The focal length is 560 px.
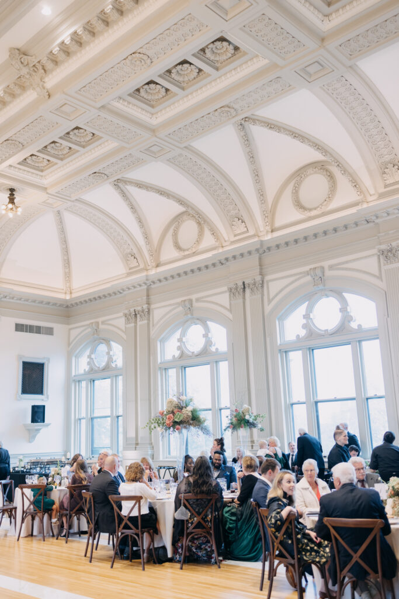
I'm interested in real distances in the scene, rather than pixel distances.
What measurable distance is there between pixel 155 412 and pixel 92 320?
3.43m

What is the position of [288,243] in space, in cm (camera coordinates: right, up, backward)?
(173, 108, -1090)

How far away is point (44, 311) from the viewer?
1511cm

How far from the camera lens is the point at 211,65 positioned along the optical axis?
7.57m

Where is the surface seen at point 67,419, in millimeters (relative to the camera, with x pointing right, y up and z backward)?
(-3547, -3225, -15062)

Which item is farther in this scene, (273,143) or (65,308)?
(65,308)

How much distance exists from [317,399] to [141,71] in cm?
640

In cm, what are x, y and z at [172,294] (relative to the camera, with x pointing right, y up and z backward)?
(-63, 12, -1314)

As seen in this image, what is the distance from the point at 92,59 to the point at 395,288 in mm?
5824

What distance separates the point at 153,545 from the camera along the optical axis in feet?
22.3

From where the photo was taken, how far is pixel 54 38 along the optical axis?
6875 millimetres

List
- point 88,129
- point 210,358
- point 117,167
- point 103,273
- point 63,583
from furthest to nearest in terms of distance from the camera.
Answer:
point 103,273 → point 210,358 → point 117,167 → point 88,129 → point 63,583

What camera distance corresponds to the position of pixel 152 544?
680 cm

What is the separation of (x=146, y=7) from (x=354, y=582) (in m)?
6.12

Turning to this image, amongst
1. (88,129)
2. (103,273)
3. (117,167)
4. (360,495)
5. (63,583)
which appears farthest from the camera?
(103,273)

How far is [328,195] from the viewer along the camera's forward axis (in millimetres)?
10531

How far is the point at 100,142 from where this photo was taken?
9.38 meters

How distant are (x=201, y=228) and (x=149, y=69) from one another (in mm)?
5722

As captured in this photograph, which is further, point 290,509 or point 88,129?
point 88,129

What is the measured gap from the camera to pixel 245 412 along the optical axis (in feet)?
34.1

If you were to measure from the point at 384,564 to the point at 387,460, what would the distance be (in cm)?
379

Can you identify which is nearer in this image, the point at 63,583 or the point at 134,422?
the point at 63,583

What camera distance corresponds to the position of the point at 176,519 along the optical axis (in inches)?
263
